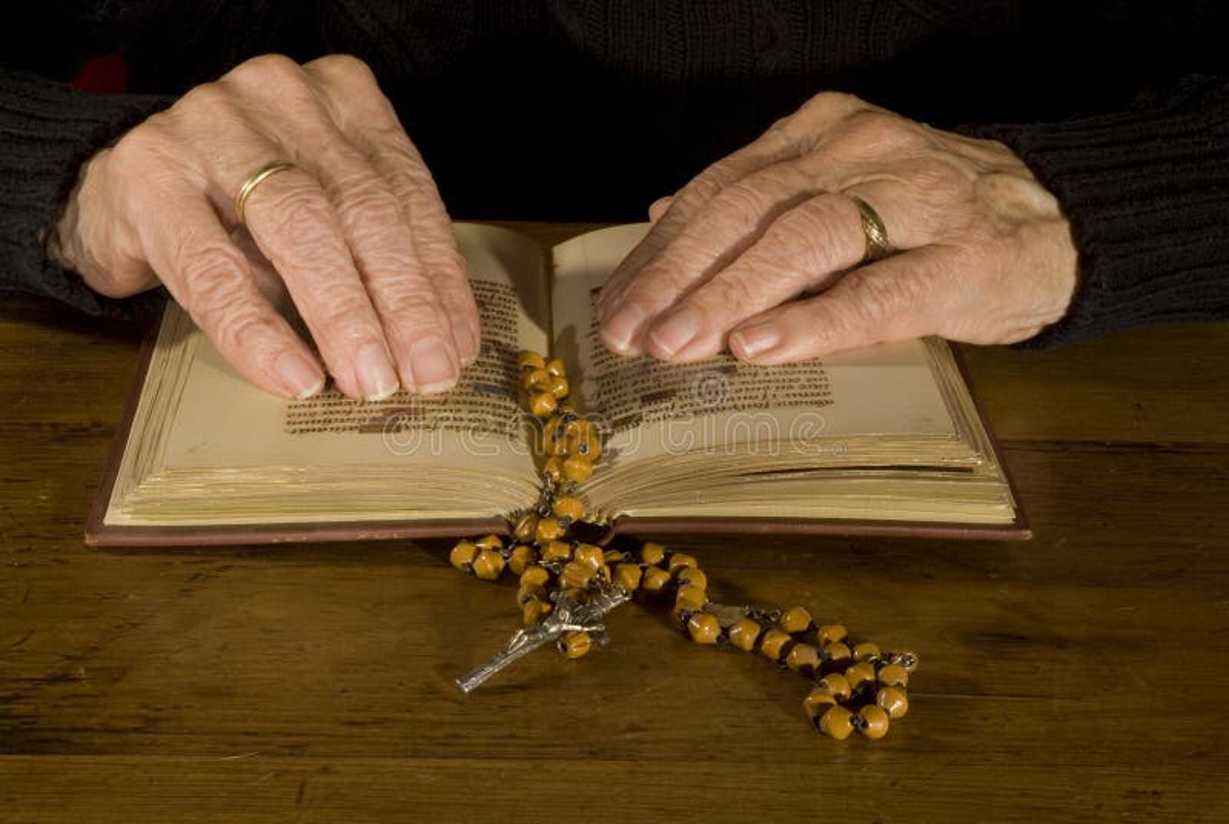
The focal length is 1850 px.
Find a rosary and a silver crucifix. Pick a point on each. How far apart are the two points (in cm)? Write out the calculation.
Rosary: pixel (658, 574), depth ≈ 46.8 cm
Silver crucifix: pixel (552, 631), depth ≈ 45.2 cm
Gap across the image ≈ 2.9 cm
Depth gap = 46.8 − 45.2 = 1.6 cm
Straight-line distance = √(gap across the image² + depth gap²) = √(2.9² + 1.6²) = 3.3 cm
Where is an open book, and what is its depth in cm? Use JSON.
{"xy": [493, 448], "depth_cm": 49.0}
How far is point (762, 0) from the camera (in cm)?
66.2
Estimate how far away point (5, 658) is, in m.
0.447
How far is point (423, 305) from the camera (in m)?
0.500
